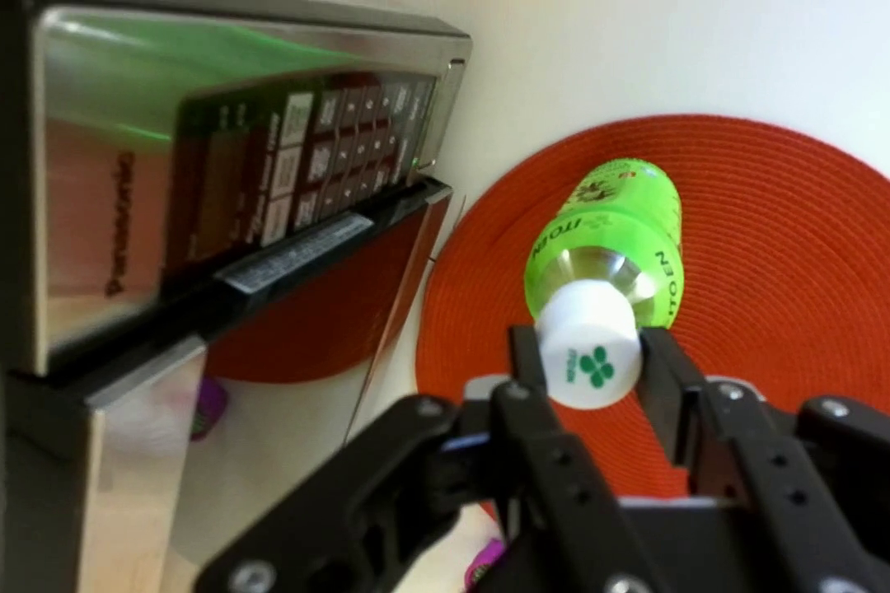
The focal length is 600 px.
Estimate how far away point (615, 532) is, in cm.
7.9
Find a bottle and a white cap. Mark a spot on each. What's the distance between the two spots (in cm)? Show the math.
Bottle: at (601, 273), depth ≈ 18.5 cm
White cap: at (587, 326), depth ≈ 15.7 cm
Difference in the image plane ≈ 1.8 cm
Depth difference = 18.5 - 15.7 = 2.8 cm
Distance = sqrt(difference in the image plane^2 + depth difference^2) = sqrt(1.8^2 + 2.8^2) = 3.3 cm
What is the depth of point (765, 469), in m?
0.095
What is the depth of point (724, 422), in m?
0.115
